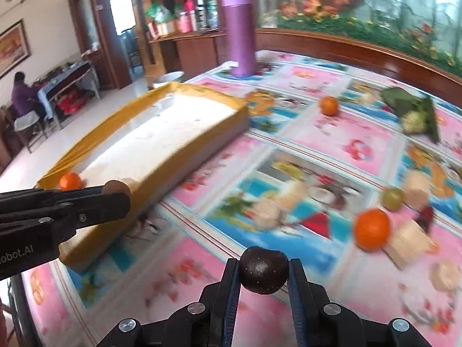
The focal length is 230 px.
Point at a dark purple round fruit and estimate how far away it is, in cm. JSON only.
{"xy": [263, 270], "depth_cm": 10.9}
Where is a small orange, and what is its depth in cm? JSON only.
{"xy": [373, 225], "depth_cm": 16.4}
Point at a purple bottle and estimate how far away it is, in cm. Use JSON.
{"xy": [240, 14], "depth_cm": 34.1}
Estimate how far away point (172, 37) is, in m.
1.318
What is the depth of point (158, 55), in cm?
162.5
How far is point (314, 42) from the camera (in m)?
0.998
